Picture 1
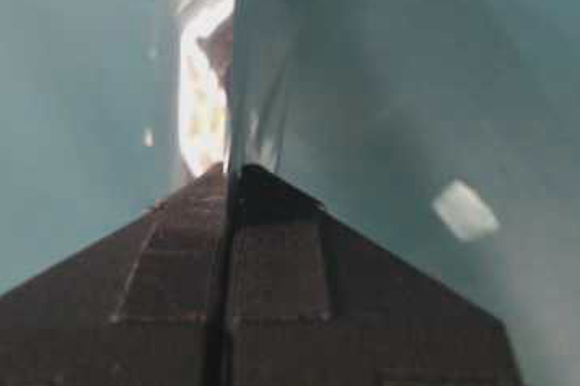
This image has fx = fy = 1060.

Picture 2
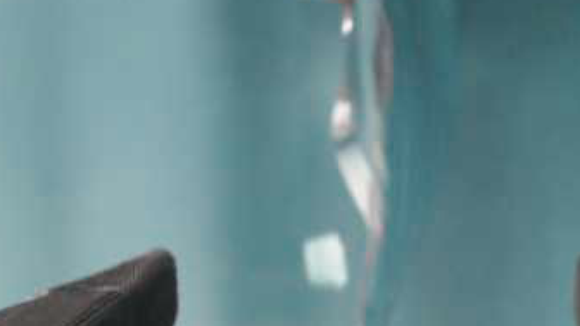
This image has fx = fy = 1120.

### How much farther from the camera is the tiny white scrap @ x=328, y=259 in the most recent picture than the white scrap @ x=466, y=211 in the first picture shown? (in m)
0.069 meters

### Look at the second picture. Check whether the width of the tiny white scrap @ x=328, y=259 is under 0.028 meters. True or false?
true

